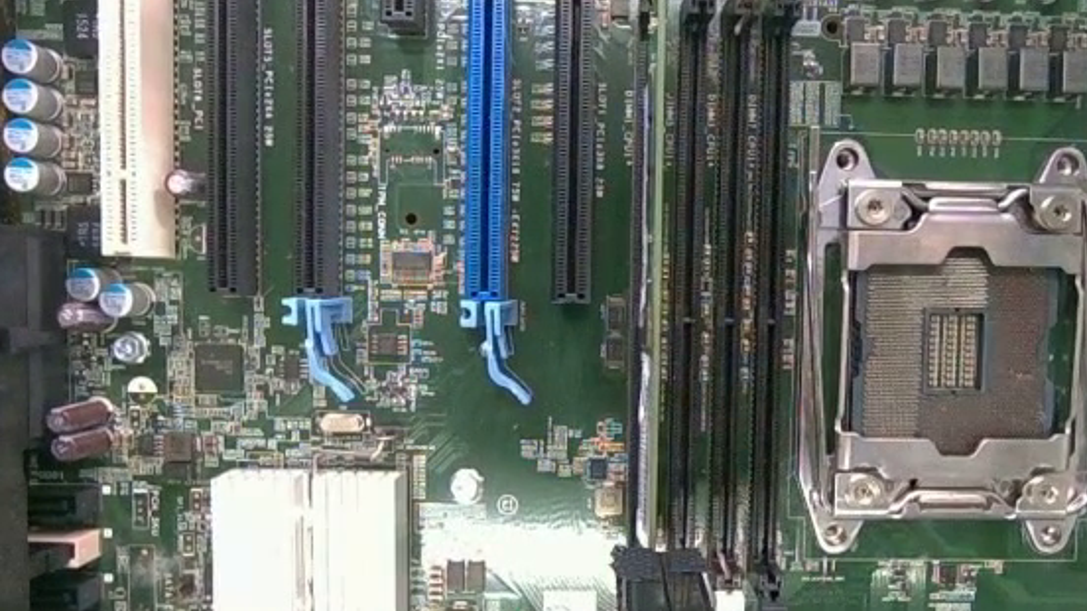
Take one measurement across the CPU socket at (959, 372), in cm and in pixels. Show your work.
Physical span ≈ 8.3 cm
Opposite edges: (959, 184), (959, 517)
Span in pixels = 517 - 184 = 333 px
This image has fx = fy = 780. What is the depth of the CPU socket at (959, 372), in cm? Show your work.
Distance = focal length * physical span / span in pixels = 780 * 8.3 / 333 = 19.4 cm
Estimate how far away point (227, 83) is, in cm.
18.2
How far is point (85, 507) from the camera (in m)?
0.188
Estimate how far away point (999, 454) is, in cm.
19.2
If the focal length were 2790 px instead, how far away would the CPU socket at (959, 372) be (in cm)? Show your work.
Distance = focal length * physical span / span in pixels = 2790 * 8.3 / 333 = 69.5 cm
